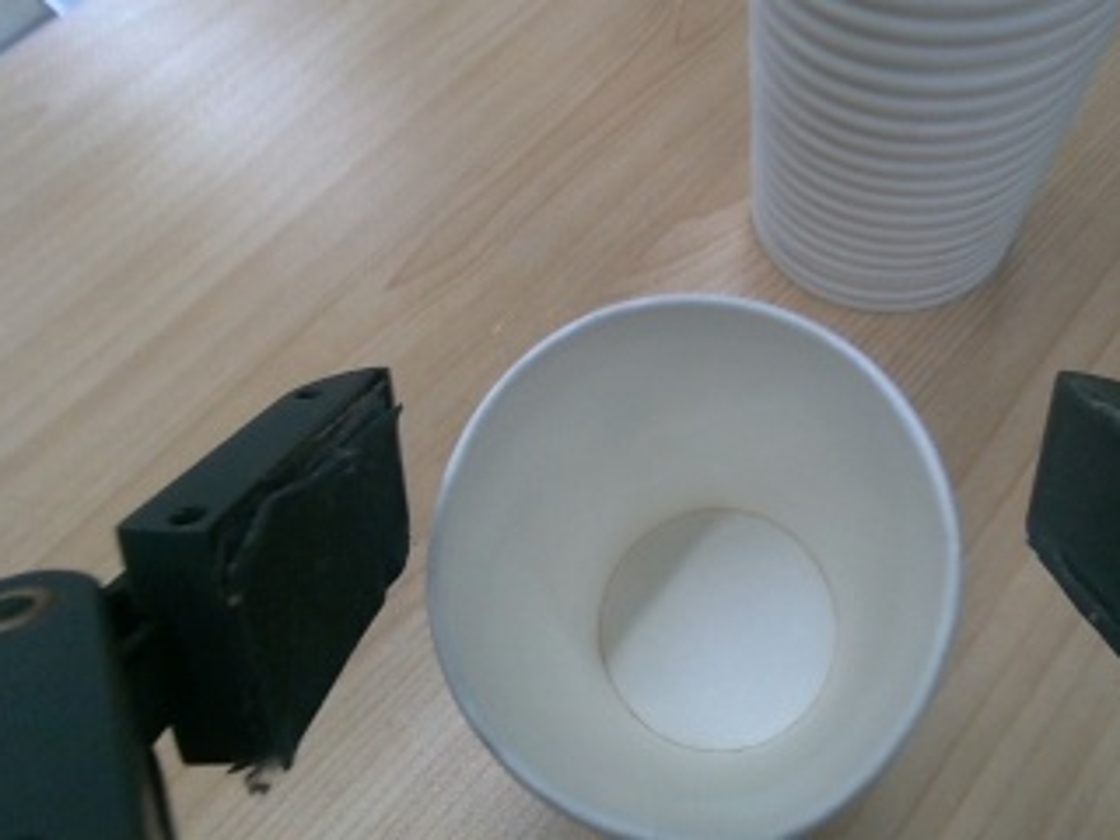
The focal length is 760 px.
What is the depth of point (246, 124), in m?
0.258
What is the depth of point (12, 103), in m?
0.275
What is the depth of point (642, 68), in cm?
24.7
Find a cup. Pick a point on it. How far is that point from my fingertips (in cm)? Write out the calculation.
Where the fingertips would meet: pixel (739, 433), depth ≈ 11.2 cm
Cup: pixel (915, 96), depth ≈ 13.6 cm
Ahead = object depth − fingertip depth = 13.6 − 11.2 = 2.4 cm
Right of the fingertips ≈ 3.4 cm
Down from the fingertips ≈ -6.0 cm
Distance = √(ahead² + right² + down²) = √(2.4² + 3.4² + (-6.0)²) = 7.3 cm
